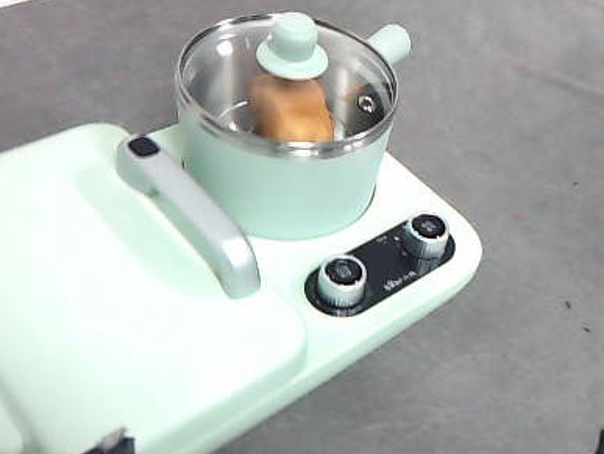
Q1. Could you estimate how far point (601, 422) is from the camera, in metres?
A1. 0.507 m

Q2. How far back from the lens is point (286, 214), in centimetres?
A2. 50.3 cm

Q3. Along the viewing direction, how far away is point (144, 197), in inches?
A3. 19.7 in

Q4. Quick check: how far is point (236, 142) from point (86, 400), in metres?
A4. 0.182 m

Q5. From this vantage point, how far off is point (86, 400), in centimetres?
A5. 39.1 cm

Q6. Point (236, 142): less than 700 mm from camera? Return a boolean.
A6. true

